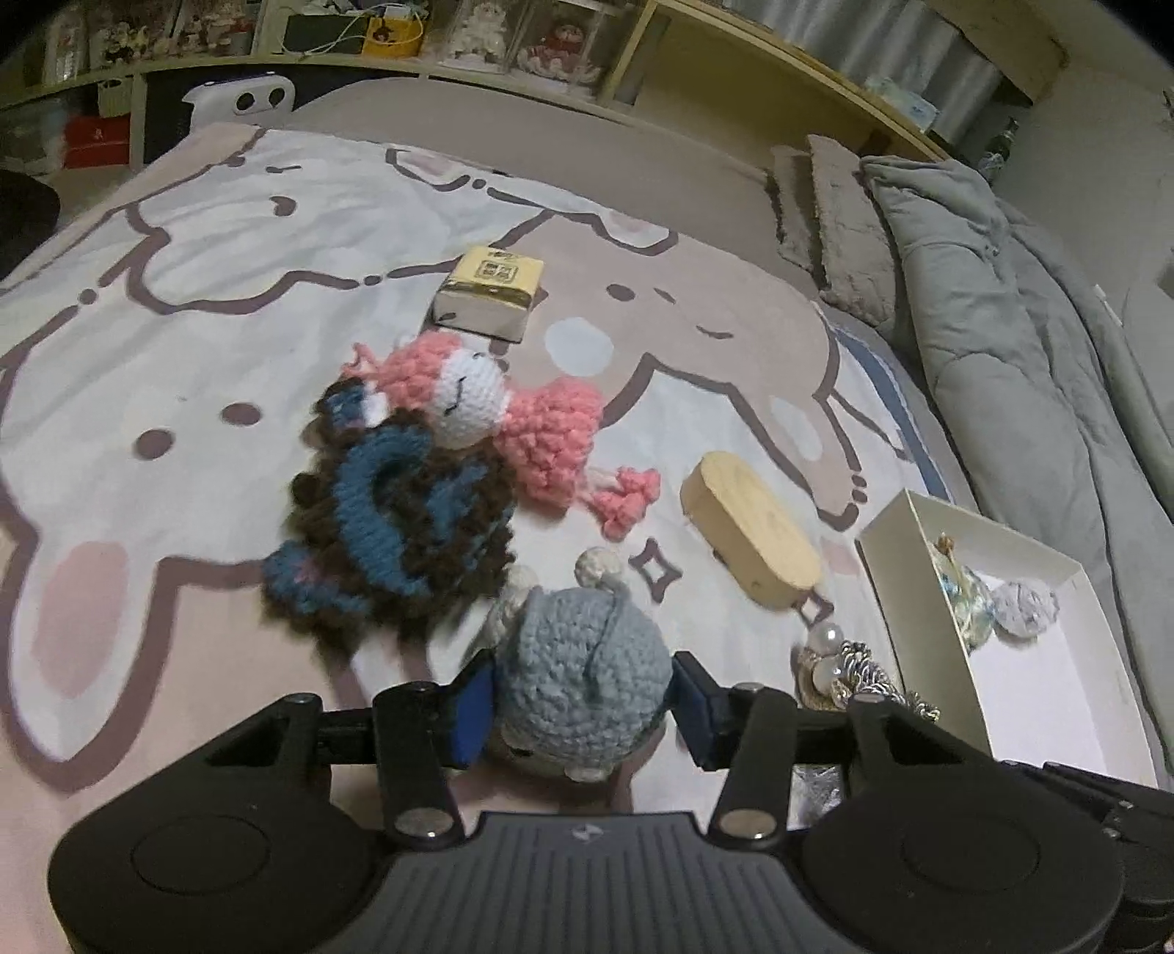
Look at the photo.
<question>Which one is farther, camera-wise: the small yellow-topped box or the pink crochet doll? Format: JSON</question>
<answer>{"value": "small yellow-topped box"}</answer>
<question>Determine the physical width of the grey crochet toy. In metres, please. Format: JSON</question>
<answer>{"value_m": 0.043}</answer>
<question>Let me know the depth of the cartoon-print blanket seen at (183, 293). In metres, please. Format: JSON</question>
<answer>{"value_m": 0.226}</answer>
